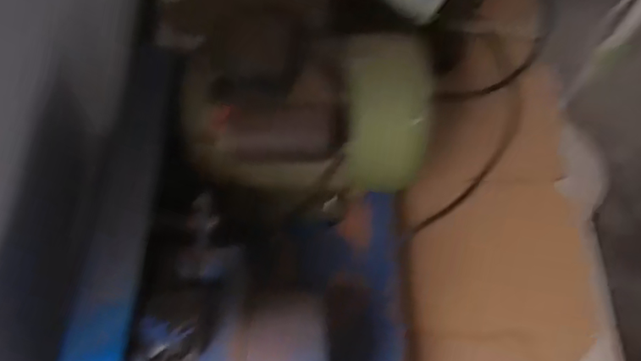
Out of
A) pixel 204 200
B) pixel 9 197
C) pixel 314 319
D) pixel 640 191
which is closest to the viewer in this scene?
pixel 9 197

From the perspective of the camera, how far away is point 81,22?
580 millimetres

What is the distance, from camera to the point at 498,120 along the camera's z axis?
775mm

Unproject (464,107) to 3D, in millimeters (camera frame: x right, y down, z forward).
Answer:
(179, -90, 779)

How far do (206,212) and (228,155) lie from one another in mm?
55

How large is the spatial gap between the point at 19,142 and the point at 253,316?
221mm

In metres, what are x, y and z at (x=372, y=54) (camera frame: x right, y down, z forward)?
(0.043, -0.109, 0.535)

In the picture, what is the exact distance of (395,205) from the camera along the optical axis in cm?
64.2

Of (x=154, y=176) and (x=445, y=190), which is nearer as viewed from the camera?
(x=154, y=176)

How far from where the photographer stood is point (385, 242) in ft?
2.091

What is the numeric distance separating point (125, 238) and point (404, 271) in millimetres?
326

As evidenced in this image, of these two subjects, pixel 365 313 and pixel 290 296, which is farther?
pixel 365 313

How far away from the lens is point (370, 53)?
53.5 centimetres

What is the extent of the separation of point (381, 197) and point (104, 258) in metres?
0.324

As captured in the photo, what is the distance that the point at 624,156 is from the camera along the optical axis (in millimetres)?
1707

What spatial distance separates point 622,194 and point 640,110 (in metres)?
0.581

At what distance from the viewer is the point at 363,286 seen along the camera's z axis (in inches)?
24.40

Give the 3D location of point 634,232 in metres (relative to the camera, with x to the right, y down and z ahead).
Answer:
(0.794, 0.139, 1.588)

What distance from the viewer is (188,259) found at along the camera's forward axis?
495 mm

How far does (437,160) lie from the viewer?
2.413 feet

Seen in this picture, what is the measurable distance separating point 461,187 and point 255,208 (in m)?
0.264

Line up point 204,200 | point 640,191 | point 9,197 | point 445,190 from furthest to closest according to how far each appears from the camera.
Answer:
point 640,191 > point 445,190 > point 204,200 > point 9,197

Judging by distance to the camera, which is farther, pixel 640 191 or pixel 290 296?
pixel 640 191
